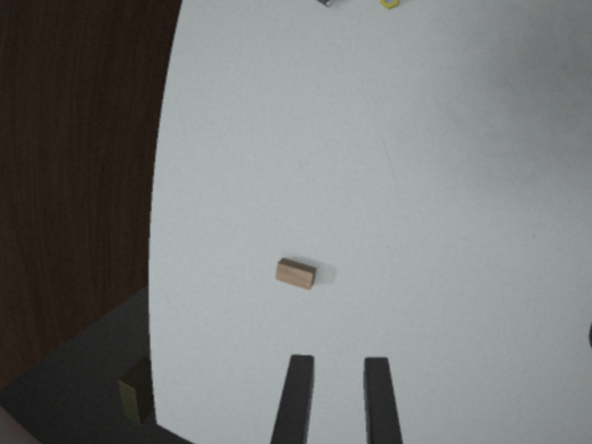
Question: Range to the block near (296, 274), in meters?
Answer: The depth at the block near (296, 274) is 0.392 m.

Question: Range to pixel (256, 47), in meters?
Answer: The depth at pixel (256, 47) is 0.350 m.

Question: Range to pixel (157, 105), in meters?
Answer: The depth at pixel (157, 105) is 0.814 m.

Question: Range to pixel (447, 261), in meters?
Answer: The depth at pixel (447, 261) is 0.350 m.

